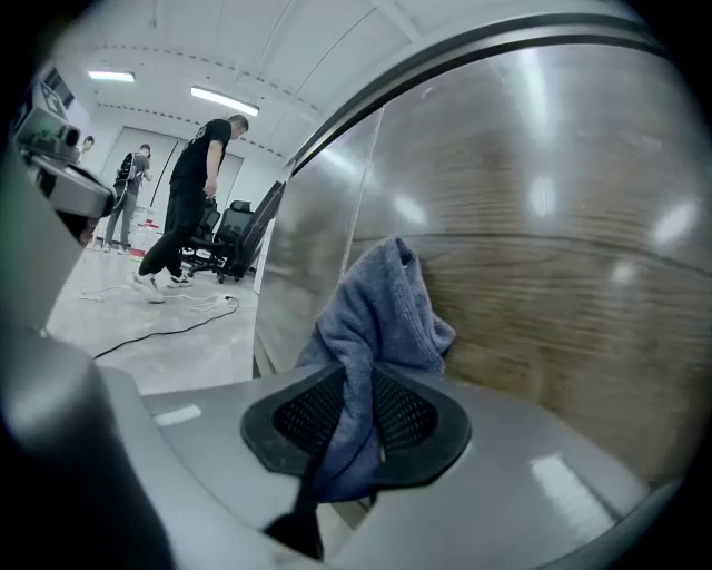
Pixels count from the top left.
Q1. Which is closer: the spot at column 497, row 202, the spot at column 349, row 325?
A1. spot at column 497, row 202

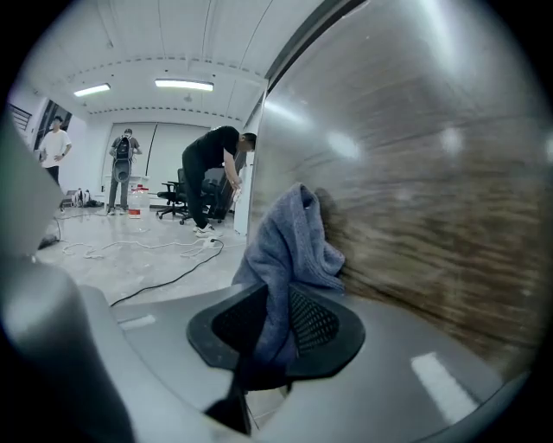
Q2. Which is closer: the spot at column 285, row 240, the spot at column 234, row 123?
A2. spot at column 285, row 240

